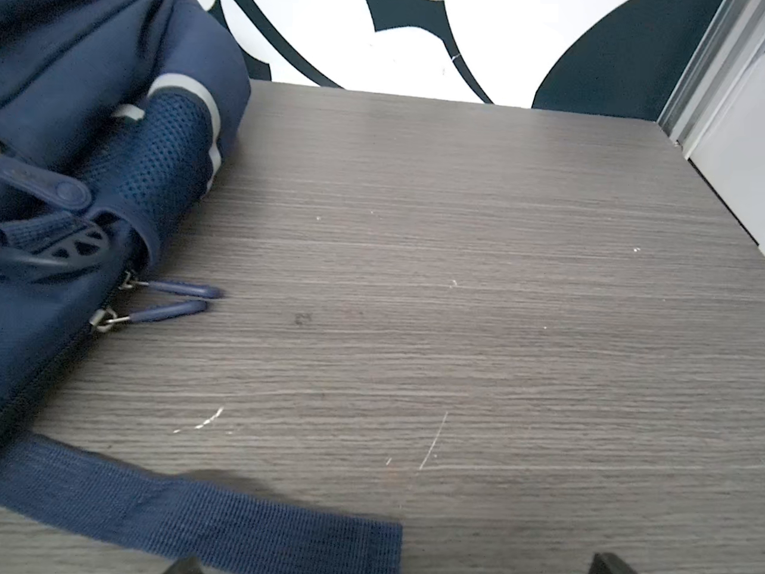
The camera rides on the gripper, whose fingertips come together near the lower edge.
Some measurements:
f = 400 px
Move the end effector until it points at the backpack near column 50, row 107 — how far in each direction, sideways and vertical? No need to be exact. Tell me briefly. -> 16 cm to the left and 10 cm up.
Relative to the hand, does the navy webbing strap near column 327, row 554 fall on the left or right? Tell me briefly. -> The navy webbing strap? left.
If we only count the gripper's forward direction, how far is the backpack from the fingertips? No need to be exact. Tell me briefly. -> Something like 13 cm.
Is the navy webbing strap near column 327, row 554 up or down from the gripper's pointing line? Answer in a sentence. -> Go down.
